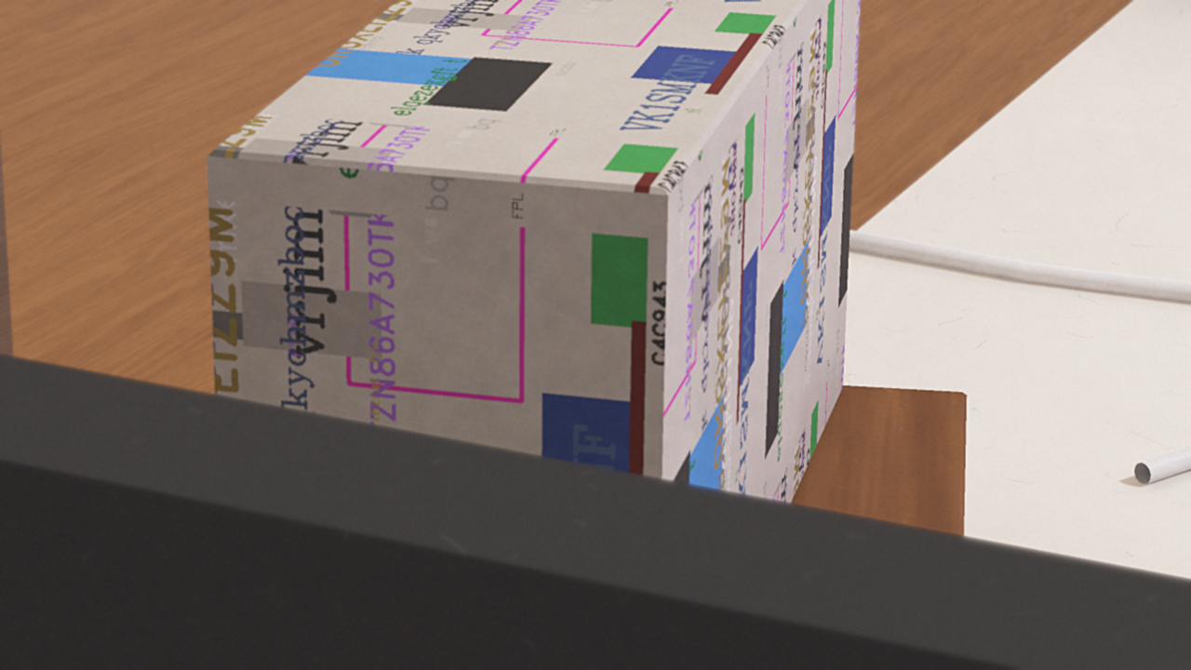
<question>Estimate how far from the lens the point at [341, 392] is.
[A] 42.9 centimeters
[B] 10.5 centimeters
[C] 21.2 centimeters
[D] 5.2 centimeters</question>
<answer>[A] 42.9 centimeters</answer>
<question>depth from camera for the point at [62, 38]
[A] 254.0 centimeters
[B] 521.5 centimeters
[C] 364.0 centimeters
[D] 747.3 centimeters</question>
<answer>[C] 364.0 centimeters</answer>
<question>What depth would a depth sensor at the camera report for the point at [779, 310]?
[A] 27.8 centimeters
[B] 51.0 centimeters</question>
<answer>[B] 51.0 centimeters</answer>
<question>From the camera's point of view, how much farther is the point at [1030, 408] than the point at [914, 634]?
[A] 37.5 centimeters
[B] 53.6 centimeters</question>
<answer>[B] 53.6 centimeters</answer>
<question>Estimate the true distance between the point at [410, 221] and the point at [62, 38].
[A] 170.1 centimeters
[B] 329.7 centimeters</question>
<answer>[B] 329.7 centimeters</answer>
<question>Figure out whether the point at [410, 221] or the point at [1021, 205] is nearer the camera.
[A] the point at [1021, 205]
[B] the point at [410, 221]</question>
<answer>[B] the point at [410, 221]</answer>
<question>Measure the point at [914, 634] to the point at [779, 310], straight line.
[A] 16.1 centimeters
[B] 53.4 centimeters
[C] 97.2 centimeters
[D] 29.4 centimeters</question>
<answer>[D] 29.4 centimeters</answer>
